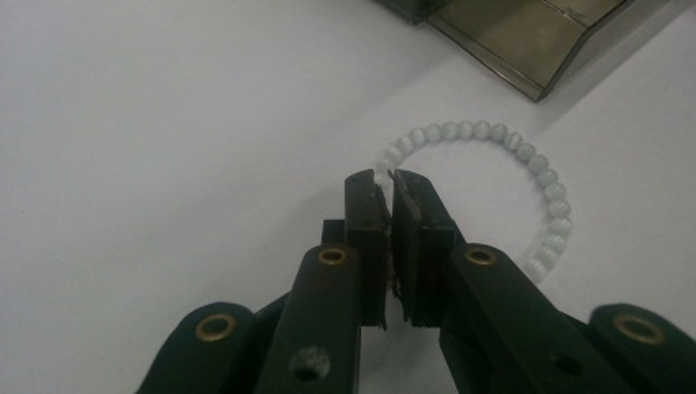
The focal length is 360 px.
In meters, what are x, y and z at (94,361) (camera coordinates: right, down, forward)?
(-0.068, 0.044, 0.094)

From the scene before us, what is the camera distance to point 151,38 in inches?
6.31

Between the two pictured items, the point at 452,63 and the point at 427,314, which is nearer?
the point at 427,314

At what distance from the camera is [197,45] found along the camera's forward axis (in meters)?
0.157

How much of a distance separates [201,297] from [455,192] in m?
0.084

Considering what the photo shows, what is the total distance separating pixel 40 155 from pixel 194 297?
0.086m

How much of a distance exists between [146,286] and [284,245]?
0.042 m

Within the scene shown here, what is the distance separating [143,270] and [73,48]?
0.394ft

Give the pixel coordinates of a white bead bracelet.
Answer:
(526,161)

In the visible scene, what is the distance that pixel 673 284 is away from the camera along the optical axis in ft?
0.326

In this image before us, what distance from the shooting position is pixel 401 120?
13.2cm

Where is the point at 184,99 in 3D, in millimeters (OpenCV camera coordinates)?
(-65, -39, 140)

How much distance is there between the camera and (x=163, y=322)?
0.099 m

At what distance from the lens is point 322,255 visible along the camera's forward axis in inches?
2.77

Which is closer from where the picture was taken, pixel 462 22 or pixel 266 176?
pixel 266 176

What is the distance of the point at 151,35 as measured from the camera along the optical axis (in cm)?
16.1

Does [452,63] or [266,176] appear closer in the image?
[266,176]

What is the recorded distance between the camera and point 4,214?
118mm
